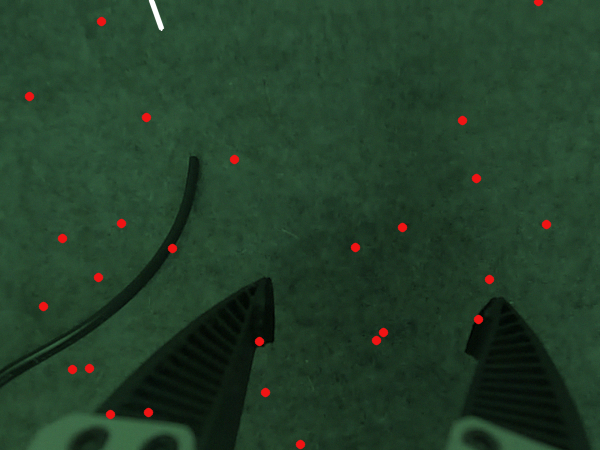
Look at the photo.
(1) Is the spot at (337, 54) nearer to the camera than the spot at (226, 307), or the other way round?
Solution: The spot at (226, 307).
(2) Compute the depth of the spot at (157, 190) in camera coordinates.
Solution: 16.1 cm.
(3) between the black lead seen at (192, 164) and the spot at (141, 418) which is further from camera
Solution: The black lead seen at (192, 164).
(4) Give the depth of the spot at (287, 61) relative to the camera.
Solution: 17.3 cm.
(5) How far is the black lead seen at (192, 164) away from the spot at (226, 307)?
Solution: 7.2 cm.
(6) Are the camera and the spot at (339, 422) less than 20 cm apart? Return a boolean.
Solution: True
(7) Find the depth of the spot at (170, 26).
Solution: 17.3 cm.
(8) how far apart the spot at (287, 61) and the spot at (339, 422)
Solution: 14.1 cm.
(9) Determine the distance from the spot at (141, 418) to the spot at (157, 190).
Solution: 10.1 cm.
